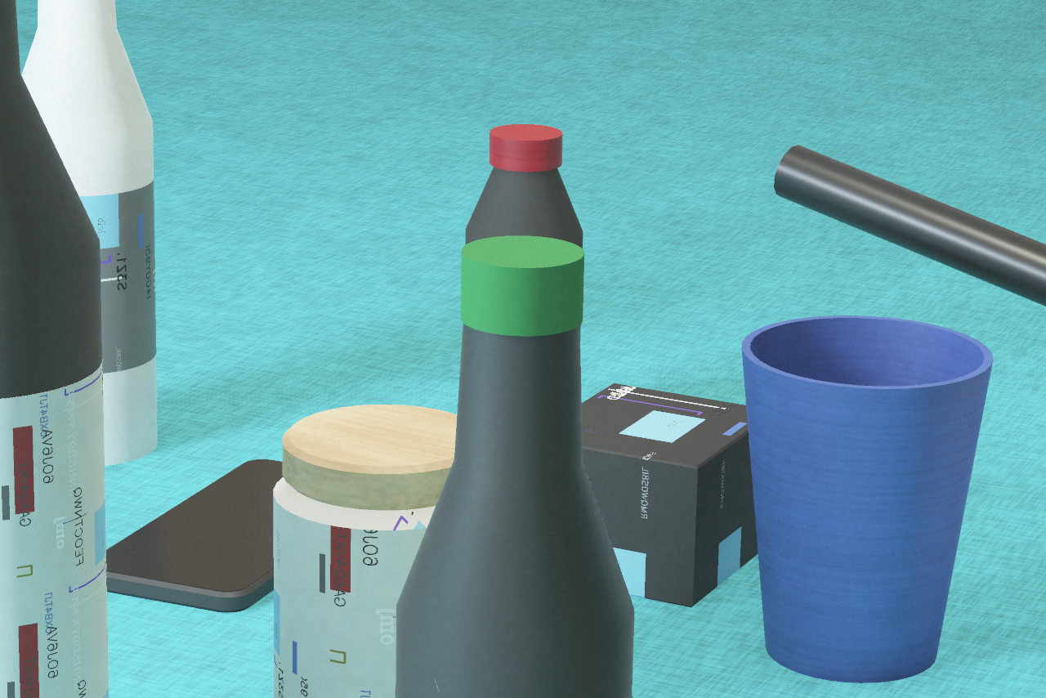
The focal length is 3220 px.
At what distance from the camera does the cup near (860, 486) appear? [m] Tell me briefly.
About 1.09 m.

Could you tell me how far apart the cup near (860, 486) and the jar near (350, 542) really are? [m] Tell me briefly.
About 0.18 m apart.

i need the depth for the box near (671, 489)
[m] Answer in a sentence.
Its depth is about 1.18 m.

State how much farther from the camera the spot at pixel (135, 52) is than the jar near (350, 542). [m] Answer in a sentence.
The spot at pixel (135, 52) is 1.09 m farther back.

